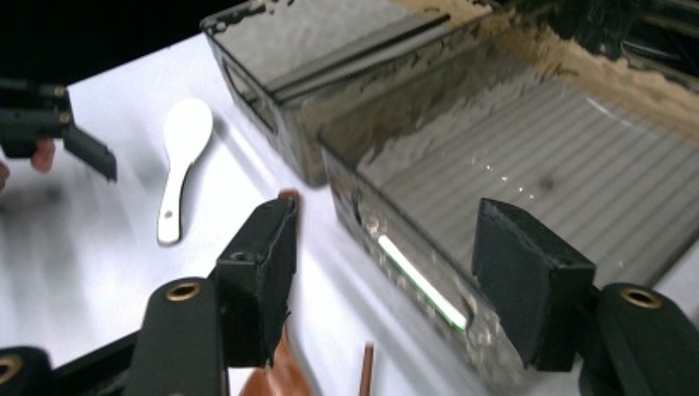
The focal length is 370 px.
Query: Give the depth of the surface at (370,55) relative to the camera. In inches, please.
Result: 14.7 inches
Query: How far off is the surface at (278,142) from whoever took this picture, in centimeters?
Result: 27.2 centimeters
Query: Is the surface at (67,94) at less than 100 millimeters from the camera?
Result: No
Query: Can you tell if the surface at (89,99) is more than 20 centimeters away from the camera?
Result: Yes
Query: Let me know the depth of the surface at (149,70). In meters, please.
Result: 0.406 meters
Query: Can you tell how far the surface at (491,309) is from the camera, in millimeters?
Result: 120 millimeters
